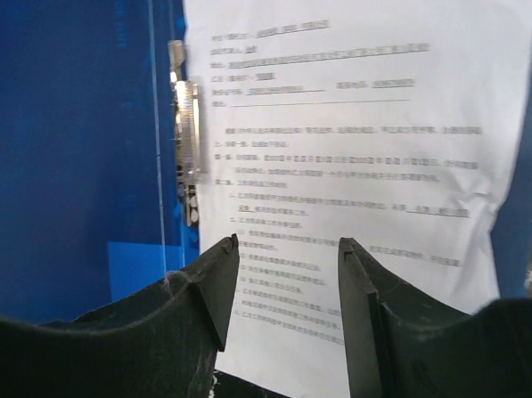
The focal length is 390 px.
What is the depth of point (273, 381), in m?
0.29
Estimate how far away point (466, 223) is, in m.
0.22
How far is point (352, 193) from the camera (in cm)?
24.5
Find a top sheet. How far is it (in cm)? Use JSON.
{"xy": [361, 77], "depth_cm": 23.1}
